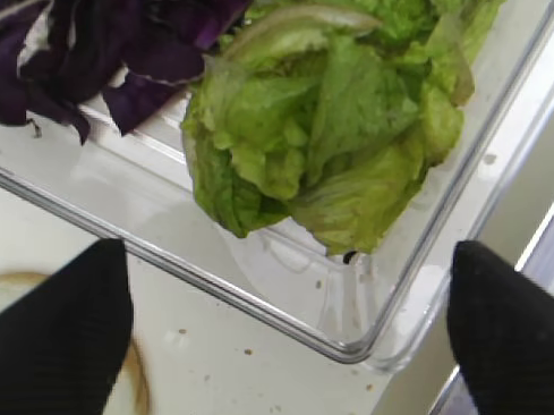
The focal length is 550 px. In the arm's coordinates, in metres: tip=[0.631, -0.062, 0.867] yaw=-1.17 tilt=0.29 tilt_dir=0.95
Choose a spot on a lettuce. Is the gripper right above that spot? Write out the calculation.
Lettuce: pixel (334, 126)
Spot straight below the gripper: (319, 201)
Gap right in the image ≈ 0.005 m
Gap up in the image ≈ 0.028 m
Image right, in the arm's axes = (cos(yaw), sin(yaw)) = (cos(-1.17), sin(-1.17)) = (0.390, -0.921)
Image up, in the arm's axes = (-sin(yaw), cos(yaw)) = (0.921, 0.390)
Move = gap right × image right + gap up × image up = 0.005 × (0.390, -0.921) + 0.028 × (0.921, 0.390) = (0.028, 0.006) m
Goal = tip + move = (0.631, -0.062) + (0.028, 0.006) = (0.659, -0.056) m
Distance to move = √(0.028² + 0.006²) = 0.029 m
Lined up (within 0.02 m)? 0.029 ≥ 0.02, so no
